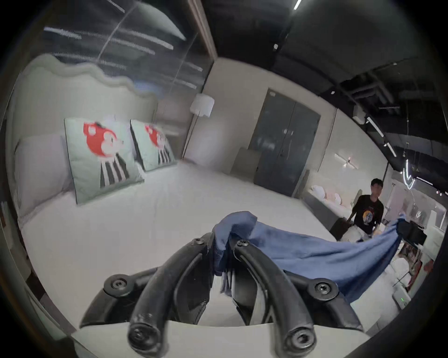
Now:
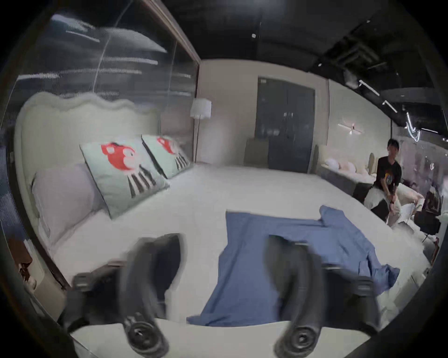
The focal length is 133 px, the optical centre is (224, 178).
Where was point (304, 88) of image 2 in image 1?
[311, 111]
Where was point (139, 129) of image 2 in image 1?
[131, 112]
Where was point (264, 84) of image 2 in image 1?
[272, 97]
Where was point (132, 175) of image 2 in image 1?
[106, 162]
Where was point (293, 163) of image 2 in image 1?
[280, 181]
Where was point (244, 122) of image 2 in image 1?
[242, 130]
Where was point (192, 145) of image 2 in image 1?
[185, 140]
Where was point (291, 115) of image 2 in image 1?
[290, 133]
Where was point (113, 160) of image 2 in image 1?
[91, 143]
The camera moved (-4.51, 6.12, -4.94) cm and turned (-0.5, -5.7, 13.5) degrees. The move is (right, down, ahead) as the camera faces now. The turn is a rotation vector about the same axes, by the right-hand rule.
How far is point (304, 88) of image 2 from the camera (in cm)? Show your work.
Same point in image 1: (311, 111)
Lens distortion: too large to triangulate
Estimated depth ≈ 228.0 cm
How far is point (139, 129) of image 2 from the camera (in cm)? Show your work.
Same point in image 1: (131, 112)
Lens distortion: too large to triangulate
Estimated depth ≈ 105.4 cm
